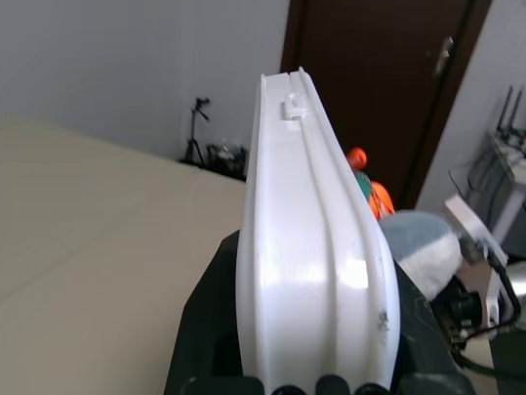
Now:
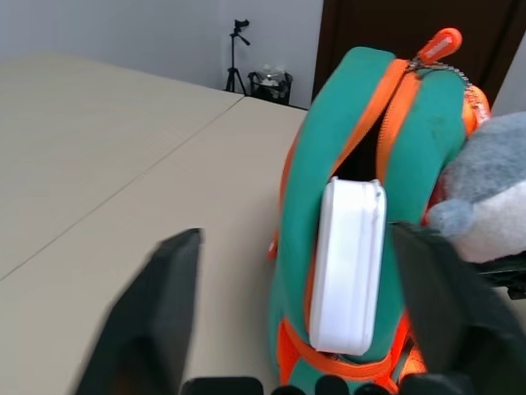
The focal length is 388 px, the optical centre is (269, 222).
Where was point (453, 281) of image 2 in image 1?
on the gripper
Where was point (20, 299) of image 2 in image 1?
out of view
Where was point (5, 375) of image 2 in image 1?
out of view
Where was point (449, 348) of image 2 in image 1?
on the gripper
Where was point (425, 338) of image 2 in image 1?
on the gripper
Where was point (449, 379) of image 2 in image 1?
on the gripper
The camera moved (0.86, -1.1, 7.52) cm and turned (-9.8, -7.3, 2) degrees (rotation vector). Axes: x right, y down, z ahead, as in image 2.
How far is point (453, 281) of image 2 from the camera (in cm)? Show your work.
In image 1: it moves with the camera, so can't triangulate
Depth ≈ 8.4 cm
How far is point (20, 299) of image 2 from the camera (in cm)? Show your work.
In image 1: out of view, so can't triangulate
Depth ≈ 36.7 cm
